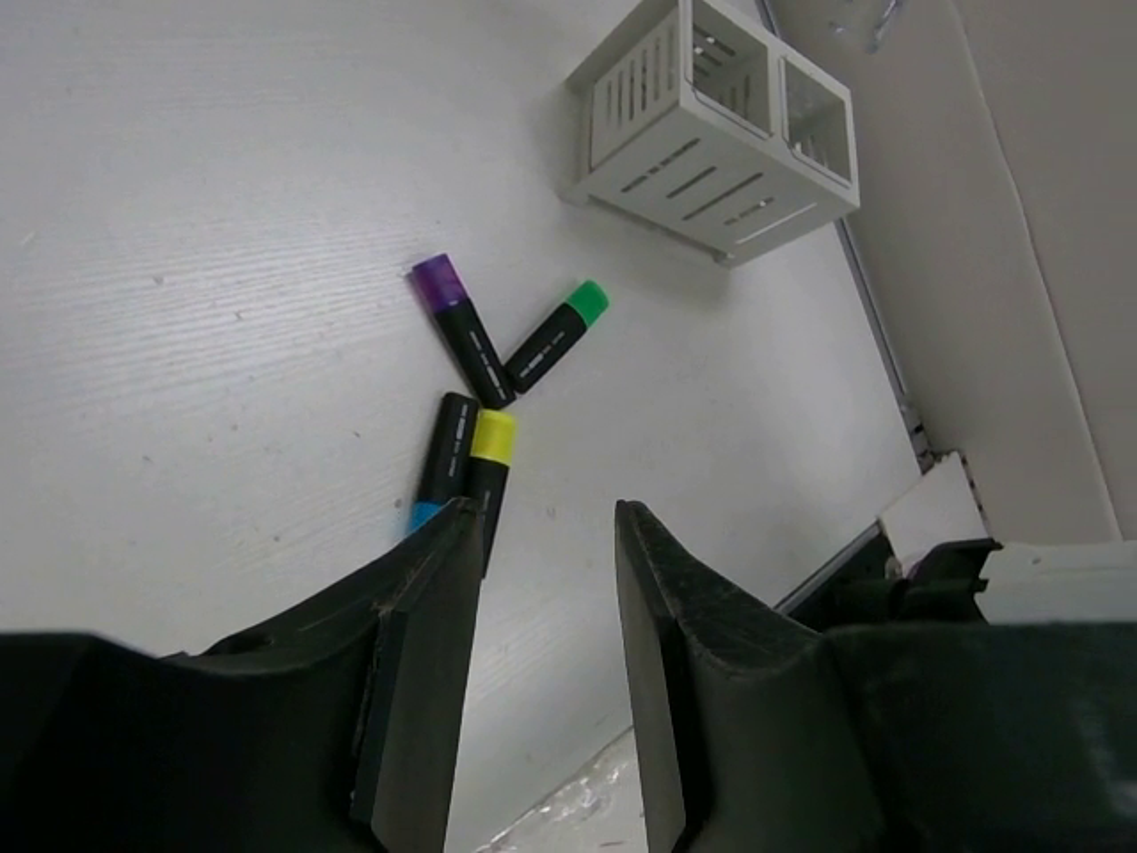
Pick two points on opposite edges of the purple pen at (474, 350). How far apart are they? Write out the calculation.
True span: about 10.3 cm
Edge pixels: (426, 261), (505, 406)
Span in pixels = sqrt((505 - 426)^2 + (406 - 261)^2) = 165 px
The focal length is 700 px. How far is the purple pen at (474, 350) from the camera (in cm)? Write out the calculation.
Depth = focal length * true span / span in pixels = 700 * 10.3 / 165 = 43.7 cm
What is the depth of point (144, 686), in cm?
3.9
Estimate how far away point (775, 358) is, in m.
0.641
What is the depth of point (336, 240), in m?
0.415
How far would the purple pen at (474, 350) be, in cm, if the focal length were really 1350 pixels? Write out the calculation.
Depth = focal length * true span / span in pixels = 1350 * 10.3 / 165 = 84.3 cm
